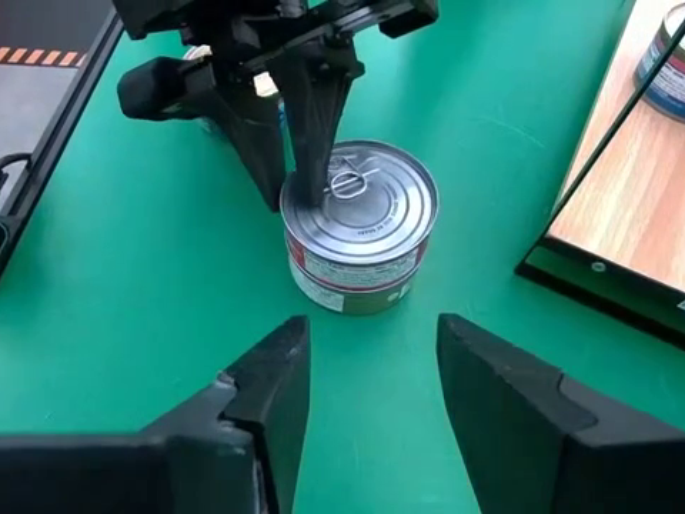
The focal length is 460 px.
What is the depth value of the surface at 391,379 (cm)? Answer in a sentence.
From the lens, the surface at 391,379 is about 26.5 cm away.
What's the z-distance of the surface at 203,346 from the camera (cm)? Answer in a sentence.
In this image, the depth of the surface at 203,346 is roughly 27.1 cm.
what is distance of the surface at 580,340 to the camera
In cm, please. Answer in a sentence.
The z-distance from the camera to the surface at 580,340 is 28.3 cm.
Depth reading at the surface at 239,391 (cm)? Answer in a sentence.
In this image, the depth of the surface at 239,391 is roughly 6.7 cm.
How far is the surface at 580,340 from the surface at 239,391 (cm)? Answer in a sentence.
As the crow flies, the surface at 580,340 to the surface at 239,391 is 26.9 cm.
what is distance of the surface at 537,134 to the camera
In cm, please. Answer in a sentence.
The surface at 537,134 is at a depth of 37.9 cm.
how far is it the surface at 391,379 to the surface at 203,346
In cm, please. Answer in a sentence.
The surface at 391,379 and the surface at 203,346 are 11.2 cm apart.
